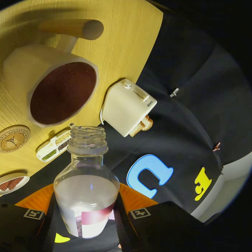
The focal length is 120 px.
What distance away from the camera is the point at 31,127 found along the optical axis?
195mm

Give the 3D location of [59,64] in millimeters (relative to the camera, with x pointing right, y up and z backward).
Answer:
(-42, 52, -64)

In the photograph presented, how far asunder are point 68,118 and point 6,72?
4.09 inches

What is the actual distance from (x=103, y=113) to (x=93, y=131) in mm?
421

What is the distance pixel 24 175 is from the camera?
0.808 feet

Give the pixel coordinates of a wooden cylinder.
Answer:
(74, 28)

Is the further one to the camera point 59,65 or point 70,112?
point 70,112

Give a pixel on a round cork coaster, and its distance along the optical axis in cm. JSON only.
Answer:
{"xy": [11, 138], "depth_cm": 15.3}

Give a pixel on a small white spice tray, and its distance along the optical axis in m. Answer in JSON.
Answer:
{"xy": [54, 145], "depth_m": 0.319}

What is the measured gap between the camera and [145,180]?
0.663 meters

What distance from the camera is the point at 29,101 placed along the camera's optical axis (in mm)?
65

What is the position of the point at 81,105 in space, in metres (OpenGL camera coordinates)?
(-0.049, 0.028, -0.128)

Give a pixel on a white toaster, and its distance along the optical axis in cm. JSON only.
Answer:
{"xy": [128, 108], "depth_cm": 38.9}

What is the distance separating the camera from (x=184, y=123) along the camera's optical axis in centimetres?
96.3

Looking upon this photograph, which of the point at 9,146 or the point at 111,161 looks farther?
the point at 111,161

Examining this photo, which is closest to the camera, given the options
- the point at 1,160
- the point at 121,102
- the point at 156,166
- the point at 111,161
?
the point at 1,160

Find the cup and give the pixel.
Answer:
(56, 88)

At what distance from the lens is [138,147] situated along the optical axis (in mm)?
733

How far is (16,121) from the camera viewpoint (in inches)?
5.82

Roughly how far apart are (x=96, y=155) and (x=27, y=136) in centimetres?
22.4

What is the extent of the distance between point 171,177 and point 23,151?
86.4 cm

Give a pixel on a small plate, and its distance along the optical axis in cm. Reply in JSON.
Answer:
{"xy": [9, 184], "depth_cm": 20.2}

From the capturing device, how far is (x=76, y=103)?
0.127 m
